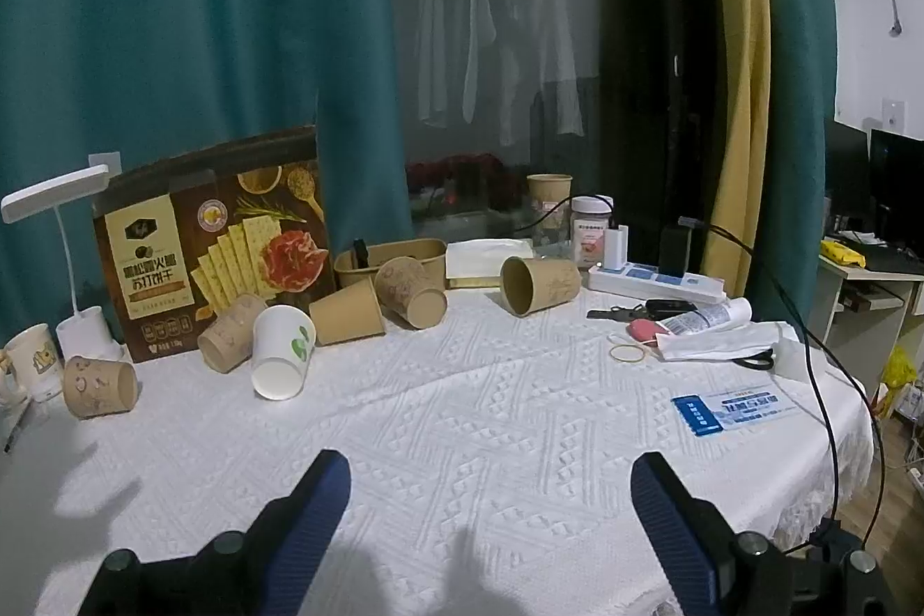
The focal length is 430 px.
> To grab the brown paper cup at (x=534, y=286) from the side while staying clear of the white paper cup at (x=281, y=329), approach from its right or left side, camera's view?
Right.
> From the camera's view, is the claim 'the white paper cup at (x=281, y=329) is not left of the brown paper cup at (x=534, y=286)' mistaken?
Yes.
